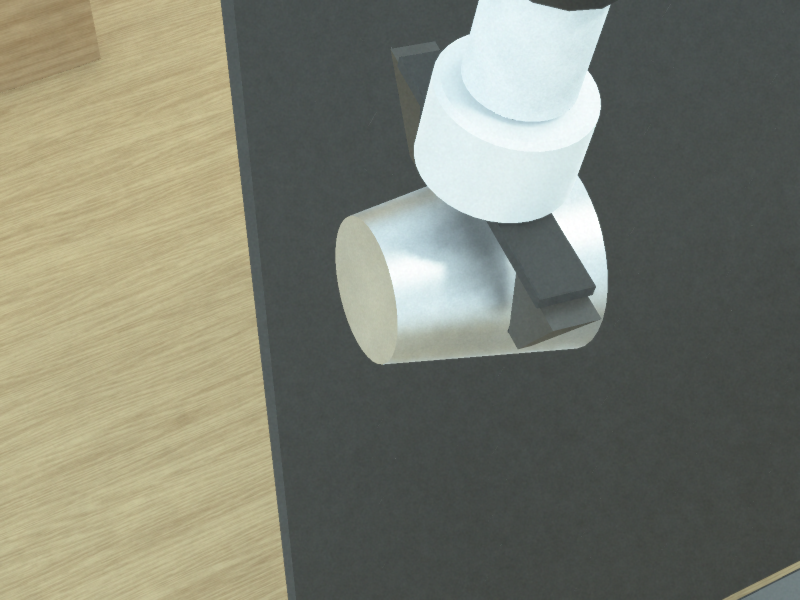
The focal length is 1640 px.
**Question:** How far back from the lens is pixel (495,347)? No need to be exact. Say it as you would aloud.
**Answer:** Sixty-five centimetres.

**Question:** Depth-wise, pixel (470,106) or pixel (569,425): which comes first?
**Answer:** Pixel (470,106).

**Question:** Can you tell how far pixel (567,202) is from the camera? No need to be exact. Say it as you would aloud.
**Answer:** Sixty-four centimetres.

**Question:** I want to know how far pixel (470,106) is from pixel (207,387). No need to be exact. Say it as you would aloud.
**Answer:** One hundred forty-nine centimetres.

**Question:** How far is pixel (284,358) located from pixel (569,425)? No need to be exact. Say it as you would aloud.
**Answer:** Thirty-five centimetres.

